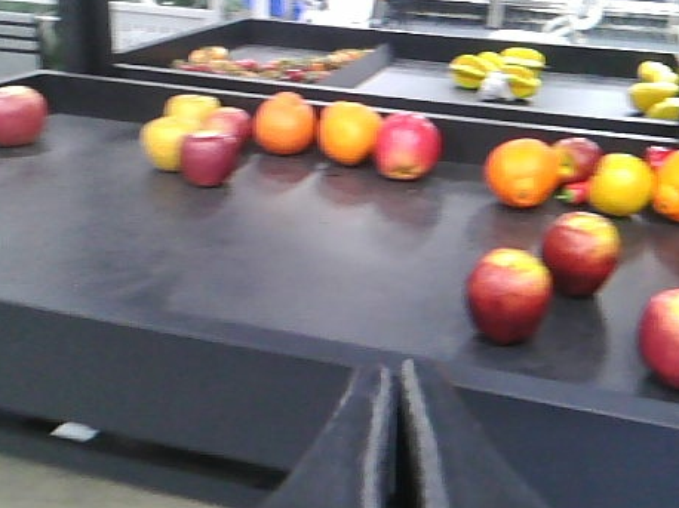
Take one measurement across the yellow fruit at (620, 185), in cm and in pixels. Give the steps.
Physical span ≈ 7.8 cm
Endpoints: (594, 172), (650, 200)
Apparent span = √((650 − 594)² + (200 − 172)²) = 63 px
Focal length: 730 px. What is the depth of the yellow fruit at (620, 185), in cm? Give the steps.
Distance from the camera = focal length × physical span ÷ apparent span = 730 × 7.8 ÷ 63 = 90.4 cm
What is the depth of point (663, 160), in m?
1.012
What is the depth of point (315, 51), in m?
2.002
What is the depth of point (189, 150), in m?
0.967
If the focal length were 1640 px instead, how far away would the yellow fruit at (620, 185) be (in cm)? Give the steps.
Distance from the camera = focal length × physical span ÷ apparent span = 1640 × 7.8 ÷ 63 = 203.0 cm
